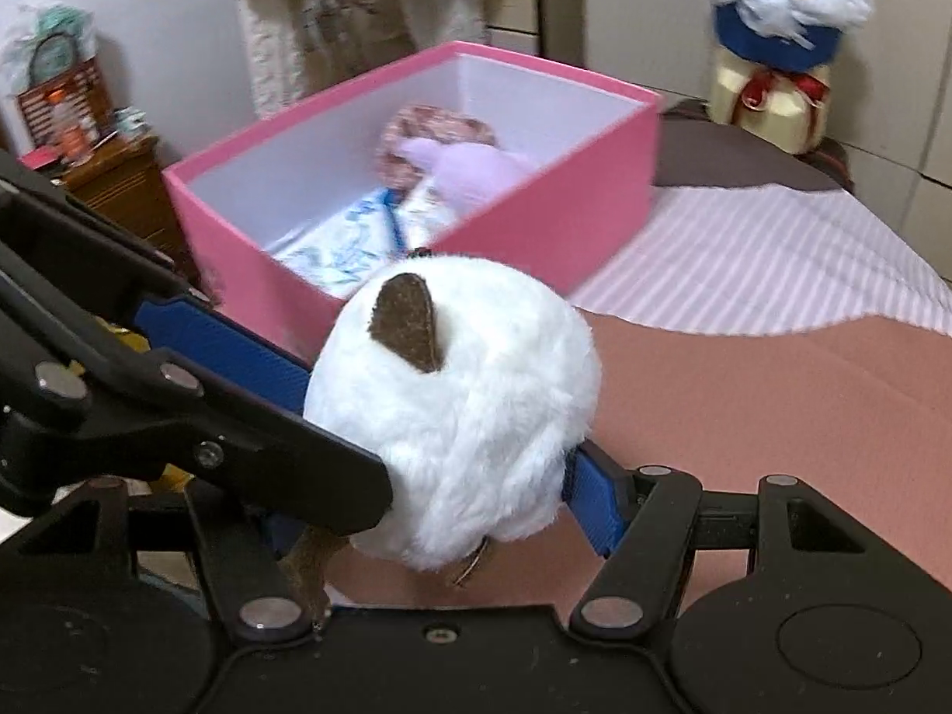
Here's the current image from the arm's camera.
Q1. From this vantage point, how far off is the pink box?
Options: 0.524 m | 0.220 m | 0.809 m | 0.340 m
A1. 0.340 m

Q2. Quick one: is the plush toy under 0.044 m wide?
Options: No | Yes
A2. No

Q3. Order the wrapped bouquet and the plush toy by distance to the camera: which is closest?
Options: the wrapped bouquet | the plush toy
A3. the plush toy

